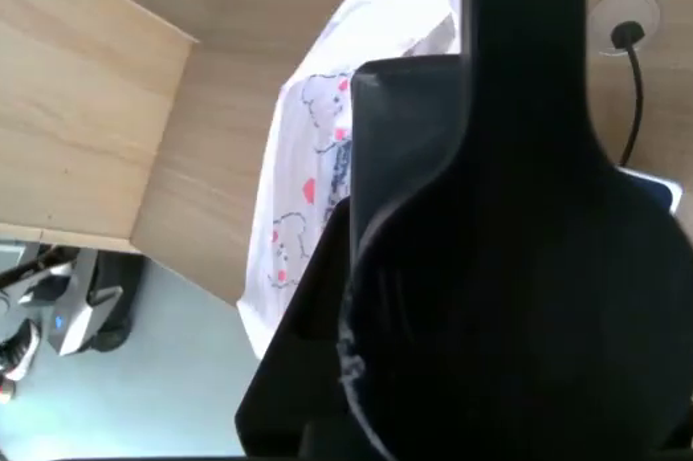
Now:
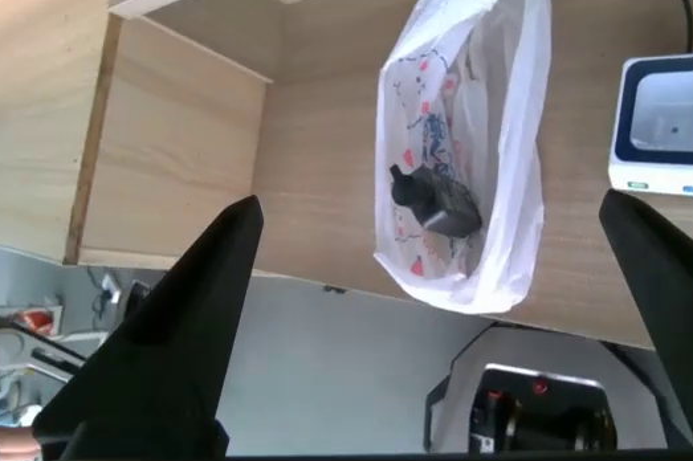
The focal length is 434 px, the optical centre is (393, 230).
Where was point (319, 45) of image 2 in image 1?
[256, 15]
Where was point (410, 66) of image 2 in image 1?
[325, 84]
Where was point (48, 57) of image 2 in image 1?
out of view
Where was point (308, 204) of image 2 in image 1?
[208, 197]
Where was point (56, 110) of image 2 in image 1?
out of view
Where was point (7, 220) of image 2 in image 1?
out of view
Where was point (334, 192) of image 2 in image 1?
[237, 193]
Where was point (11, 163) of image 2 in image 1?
out of view
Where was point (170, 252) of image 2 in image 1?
[35, 222]
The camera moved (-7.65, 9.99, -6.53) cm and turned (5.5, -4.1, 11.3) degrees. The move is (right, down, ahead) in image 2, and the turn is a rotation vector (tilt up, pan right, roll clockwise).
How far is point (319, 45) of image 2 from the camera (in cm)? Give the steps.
In image 1: (256, 15)
Lens distortion: small
Without the rotation = (256, 15) rotated by (-5.5, 4.1, -11.3) degrees = (261, 94)
Shift in x = 261 - 319 = -58 px
Pixels from centre = 261 - 393 = -132 px
Depth = (focal length · move right - pixels from centre · move ahead) / shift = (434 · (-7.65) - (-132) · (-6.53)) / (-58) = (-3320.1 - 861.96) / (-58) = -4182.06 / (-58) = 72.1 cm
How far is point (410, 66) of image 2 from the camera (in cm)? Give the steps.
In image 1: (325, 84)
Lens distortion: small
Without the rotation = (325, 84) rotated by (-5.5, 4.1, -11.3) degrees = (335, 142)
Shift in y = 142 - 66 = 76 px
Pixels from centre = 142 - 230 = -88 px
Depth = (focal length · move down - pixels from centre · move ahead) / shift = (434 · 9.99 - (-88) · (-6.53)) / 76 = (4335.66 - 574.64) / 76 = 3761.02 / 76 = 49.5 cm
